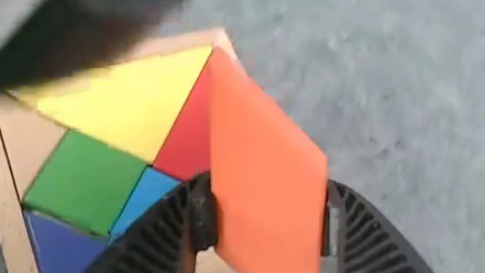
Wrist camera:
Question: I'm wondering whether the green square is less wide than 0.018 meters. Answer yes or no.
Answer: No

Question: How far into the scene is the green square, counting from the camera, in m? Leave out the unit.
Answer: 0.202

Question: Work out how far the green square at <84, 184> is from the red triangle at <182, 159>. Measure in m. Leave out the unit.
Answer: 0.041

